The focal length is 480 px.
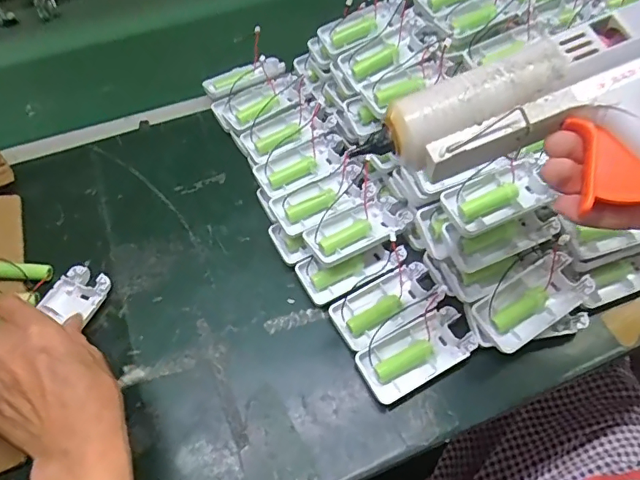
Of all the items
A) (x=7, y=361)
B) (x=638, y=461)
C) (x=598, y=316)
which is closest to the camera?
(x=7, y=361)

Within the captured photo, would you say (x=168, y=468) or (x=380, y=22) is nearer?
(x=168, y=468)

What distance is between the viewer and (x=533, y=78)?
0.801ft

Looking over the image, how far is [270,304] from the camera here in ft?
1.372

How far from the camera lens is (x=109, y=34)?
0.698 meters

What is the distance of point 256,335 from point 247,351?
1.5 centimetres

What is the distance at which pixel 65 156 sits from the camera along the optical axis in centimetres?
50.9

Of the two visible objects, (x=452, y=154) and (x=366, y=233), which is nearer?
(x=452, y=154)

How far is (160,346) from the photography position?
40.0 centimetres

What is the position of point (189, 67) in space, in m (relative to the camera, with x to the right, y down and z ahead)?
(-0.175, -0.231, 0.646)

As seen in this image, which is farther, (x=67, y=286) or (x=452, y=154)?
(x=67, y=286)

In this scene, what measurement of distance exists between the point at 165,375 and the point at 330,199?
0.676ft

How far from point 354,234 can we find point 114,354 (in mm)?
224

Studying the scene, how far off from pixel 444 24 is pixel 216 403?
0.417m

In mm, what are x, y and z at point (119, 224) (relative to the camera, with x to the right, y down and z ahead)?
(-193, -15, 464)

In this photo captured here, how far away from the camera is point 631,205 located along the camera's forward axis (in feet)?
0.767

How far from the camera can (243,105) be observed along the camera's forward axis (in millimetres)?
517

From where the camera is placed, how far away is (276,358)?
1.294ft

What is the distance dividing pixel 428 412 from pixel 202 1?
0.655 meters

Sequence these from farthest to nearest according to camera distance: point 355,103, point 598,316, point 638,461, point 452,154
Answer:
1. point 638,461
2. point 355,103
3. point 598,316
4. point 452,154

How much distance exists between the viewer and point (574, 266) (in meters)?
0.403

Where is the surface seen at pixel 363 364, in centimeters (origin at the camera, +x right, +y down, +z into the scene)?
(3.4, 9.8, 38.0)

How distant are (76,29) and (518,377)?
722 millimetres
